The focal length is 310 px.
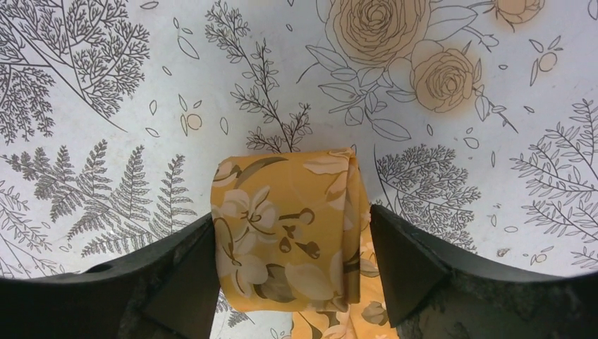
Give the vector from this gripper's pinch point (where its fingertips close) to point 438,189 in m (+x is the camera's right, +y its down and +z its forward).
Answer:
(0.071, -0.010, 0.007)

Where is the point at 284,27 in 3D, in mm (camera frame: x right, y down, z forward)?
(-7, -60, 126)

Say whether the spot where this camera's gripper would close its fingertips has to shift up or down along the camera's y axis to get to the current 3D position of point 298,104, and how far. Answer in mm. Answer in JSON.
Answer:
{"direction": "up", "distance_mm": 49}

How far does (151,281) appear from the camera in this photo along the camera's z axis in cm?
7.0

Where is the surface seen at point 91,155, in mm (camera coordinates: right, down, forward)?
(-104, -9, 150)

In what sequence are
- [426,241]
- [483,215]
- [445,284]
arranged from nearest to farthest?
[445,284] < [426,241] < [483,215]

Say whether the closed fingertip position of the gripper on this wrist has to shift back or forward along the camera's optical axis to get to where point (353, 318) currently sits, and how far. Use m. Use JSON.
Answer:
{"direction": "forward", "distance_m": 0.039}

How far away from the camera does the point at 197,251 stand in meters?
0.099

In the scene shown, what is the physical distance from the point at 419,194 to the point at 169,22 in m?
0.141

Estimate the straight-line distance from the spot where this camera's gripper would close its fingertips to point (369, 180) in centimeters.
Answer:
3.8

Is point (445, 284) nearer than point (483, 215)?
Yes

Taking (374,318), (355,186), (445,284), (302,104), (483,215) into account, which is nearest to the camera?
(445,284)

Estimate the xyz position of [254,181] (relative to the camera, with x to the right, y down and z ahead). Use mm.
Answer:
(-18, 3, 116)

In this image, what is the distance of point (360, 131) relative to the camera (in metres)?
0.144

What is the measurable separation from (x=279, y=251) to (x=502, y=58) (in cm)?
12.4

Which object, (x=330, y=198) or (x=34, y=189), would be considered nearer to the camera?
(x=330, y=198)

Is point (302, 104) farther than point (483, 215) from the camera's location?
No

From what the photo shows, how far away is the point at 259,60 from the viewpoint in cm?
13.1

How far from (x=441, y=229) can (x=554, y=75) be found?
88 millimetres

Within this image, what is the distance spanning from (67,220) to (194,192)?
0.247 ft

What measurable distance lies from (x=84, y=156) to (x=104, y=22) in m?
0.065

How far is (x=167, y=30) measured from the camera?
127 mm

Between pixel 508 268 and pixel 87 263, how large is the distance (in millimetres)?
208

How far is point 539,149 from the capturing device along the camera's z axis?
14.7 cm

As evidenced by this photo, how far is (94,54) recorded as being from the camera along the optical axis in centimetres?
13.1

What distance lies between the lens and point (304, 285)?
11.1 cm

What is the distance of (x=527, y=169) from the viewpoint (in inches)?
5.96
